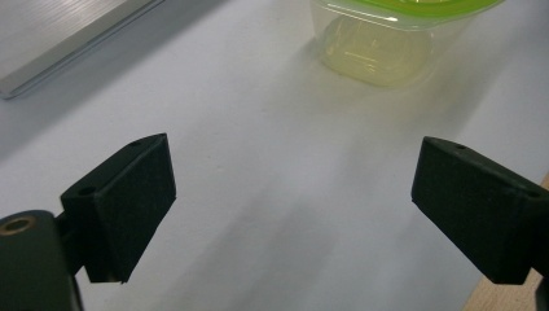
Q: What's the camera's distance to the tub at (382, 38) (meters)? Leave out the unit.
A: 0.186
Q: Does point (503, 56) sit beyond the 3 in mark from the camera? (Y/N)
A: Y
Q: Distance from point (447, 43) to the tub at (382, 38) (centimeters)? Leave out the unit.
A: 4.1
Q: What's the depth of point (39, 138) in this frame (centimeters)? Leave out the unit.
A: 16.7
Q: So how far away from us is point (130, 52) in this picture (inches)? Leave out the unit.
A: 7.8
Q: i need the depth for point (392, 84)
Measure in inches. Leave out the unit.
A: 6.6
